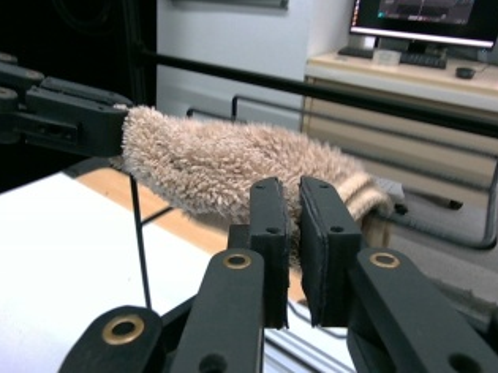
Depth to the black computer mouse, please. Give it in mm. 1188
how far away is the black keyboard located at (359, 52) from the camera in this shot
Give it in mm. 1463
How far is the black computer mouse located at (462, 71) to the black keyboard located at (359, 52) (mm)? 426
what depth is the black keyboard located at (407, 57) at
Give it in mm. 1402
